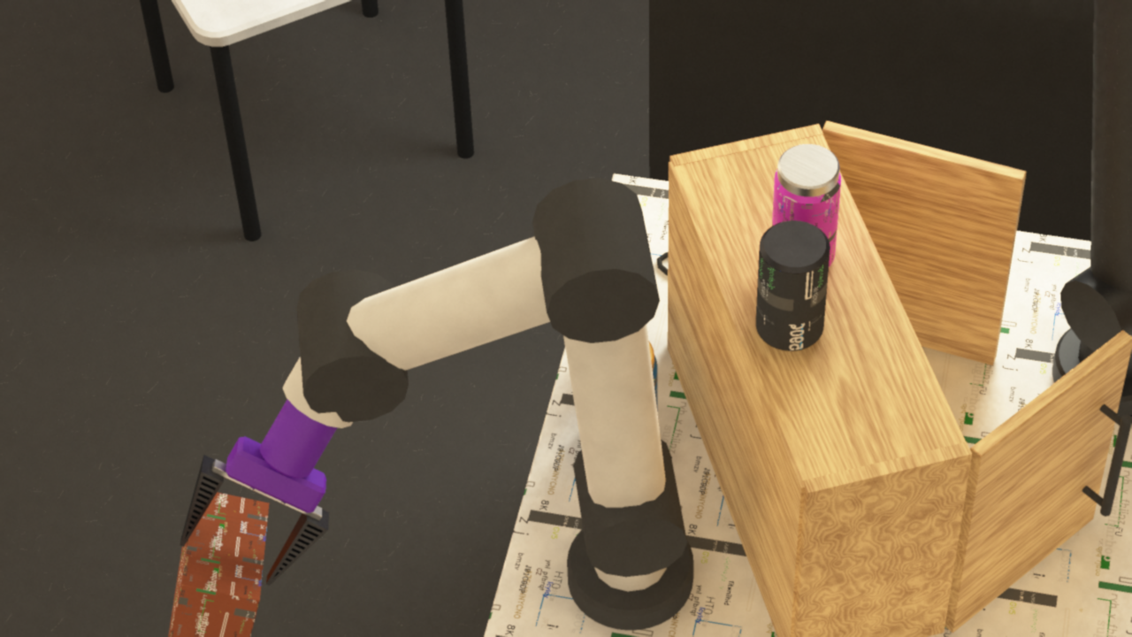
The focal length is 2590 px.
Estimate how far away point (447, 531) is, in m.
3.778
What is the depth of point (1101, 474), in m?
2.654
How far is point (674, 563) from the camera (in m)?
2.657
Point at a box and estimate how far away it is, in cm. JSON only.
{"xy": [221, 571], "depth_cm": 251.4}
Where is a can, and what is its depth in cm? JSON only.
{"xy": [791, 285], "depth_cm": 240.9}
